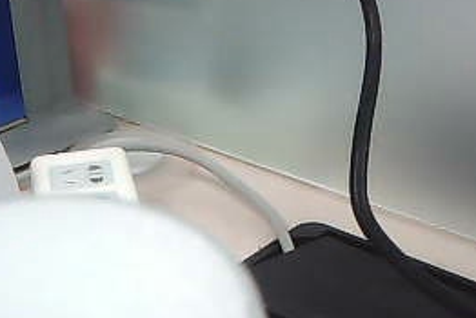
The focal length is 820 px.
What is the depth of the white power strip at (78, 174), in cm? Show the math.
Physical size ≈ 5.4 cm
Edge pixels: (31, 174), (131, 174)
Apparent size = 131 - 31 = 100 px
Depth = focal length × physical size / apparent size = 820 × 5.4 / 100 = 44.3 cm
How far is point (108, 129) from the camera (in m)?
0.589
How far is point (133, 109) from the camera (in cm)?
59.7
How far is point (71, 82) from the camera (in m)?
0.627
